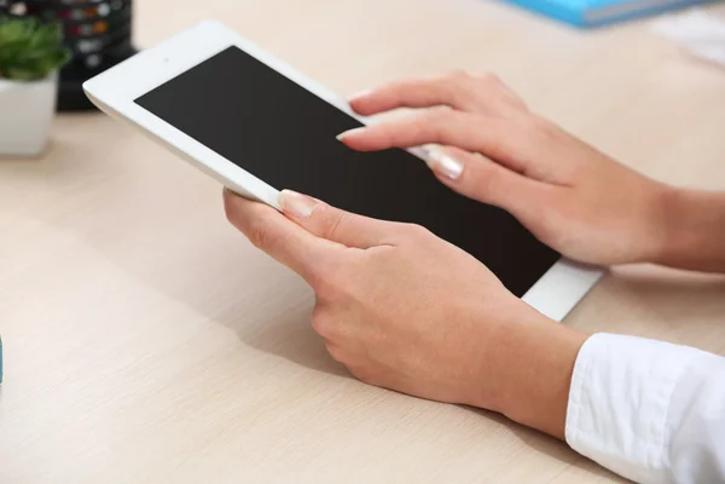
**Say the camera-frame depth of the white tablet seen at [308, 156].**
Around 709 millimeters.

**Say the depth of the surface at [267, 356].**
Around 680 millimeters.

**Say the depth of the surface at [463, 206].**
Around 738 millimeters.

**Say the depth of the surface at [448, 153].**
Around 734 millimeters.

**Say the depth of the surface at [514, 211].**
Around 734 millimeters.

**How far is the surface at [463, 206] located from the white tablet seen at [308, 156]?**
Around 77 millimeters.

